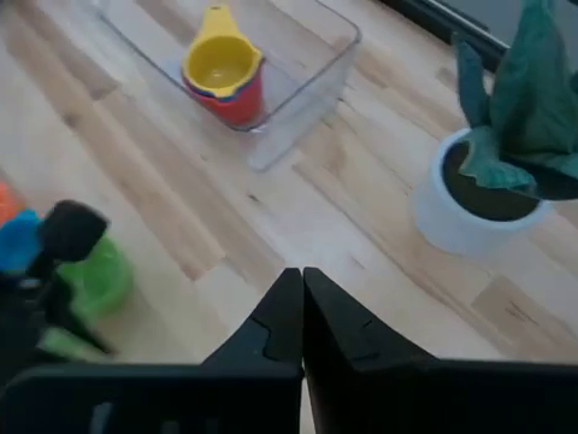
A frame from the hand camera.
gripper approach offset of the green plant (cm): 13
vertical error from the gripper's centerline to the green plant, wrist view (cm; count up as positive): 2
left or right from the fingertips to the green plant: right
